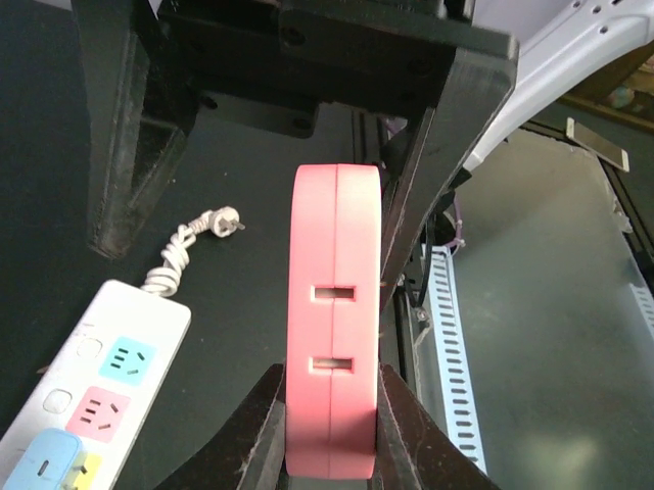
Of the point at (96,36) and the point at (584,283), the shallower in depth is the point at (96,36).
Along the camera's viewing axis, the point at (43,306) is 0.347 m out.
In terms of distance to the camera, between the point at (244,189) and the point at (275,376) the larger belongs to the point at (244,189).
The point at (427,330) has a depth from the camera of 0.466 m.
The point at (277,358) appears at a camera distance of 0.394 m.
